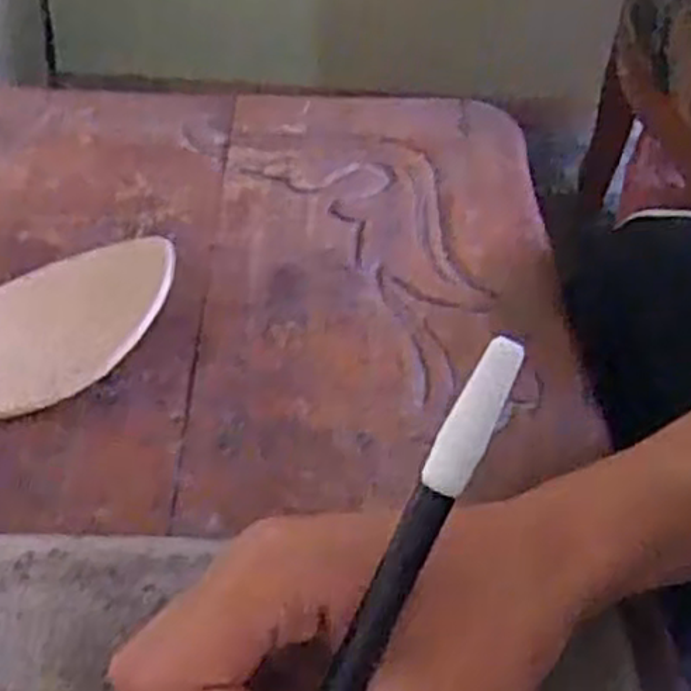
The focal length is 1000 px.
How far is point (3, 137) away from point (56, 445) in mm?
240

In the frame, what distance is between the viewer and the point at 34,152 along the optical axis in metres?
0.556

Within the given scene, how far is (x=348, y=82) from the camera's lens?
6.164 feet

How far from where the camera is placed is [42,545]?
0.336m

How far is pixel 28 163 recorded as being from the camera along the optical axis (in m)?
0.547

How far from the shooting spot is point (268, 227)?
0.508 meters

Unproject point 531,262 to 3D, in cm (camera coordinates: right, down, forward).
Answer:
(9.3, -4.1, 48.9)

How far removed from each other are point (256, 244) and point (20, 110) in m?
0.183

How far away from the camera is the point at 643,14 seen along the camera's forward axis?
930mm

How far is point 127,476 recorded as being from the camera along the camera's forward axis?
381 mm

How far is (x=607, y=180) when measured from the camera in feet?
4.359

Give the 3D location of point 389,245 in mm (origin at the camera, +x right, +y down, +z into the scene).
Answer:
(23, -50, 500)

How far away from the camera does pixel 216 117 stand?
0.587m

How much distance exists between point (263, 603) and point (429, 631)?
0.039m

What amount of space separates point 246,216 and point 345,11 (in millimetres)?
1262

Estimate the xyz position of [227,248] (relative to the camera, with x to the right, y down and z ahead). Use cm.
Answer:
(-5.7, -4.8, 49.6)
